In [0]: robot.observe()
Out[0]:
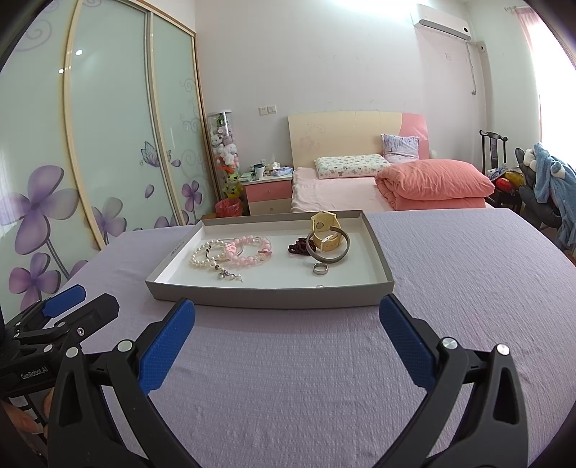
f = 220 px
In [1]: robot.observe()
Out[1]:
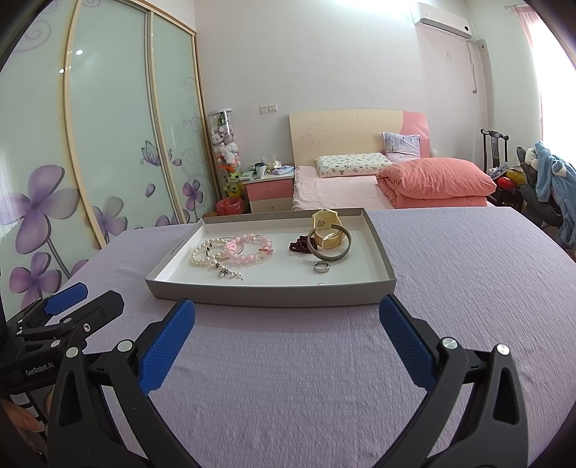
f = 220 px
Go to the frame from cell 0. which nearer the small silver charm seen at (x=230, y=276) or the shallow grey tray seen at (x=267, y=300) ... shallow grey tray
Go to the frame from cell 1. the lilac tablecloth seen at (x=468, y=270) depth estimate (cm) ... 24.0
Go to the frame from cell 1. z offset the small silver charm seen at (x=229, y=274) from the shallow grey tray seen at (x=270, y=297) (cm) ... 7.5
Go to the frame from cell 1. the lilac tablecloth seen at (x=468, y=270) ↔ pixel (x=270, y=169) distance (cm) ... 201.5
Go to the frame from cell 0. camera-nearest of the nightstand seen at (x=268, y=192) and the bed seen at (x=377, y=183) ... bed
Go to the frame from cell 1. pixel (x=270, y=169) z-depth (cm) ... 209.3
